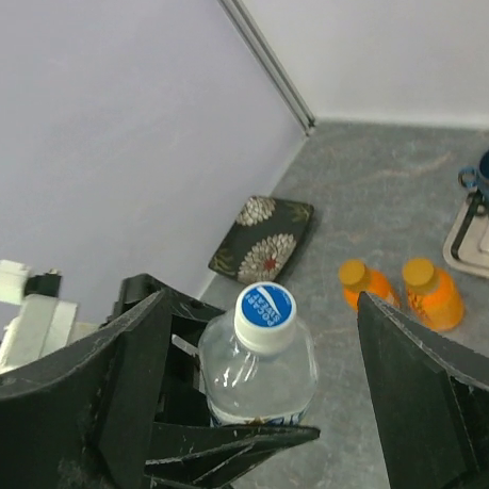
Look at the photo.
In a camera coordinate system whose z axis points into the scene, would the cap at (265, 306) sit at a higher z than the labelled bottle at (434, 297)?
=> no
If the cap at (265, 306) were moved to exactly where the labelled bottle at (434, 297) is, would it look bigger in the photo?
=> no
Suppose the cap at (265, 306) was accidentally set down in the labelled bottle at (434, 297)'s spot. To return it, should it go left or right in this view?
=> left
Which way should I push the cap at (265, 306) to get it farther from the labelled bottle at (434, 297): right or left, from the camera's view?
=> left
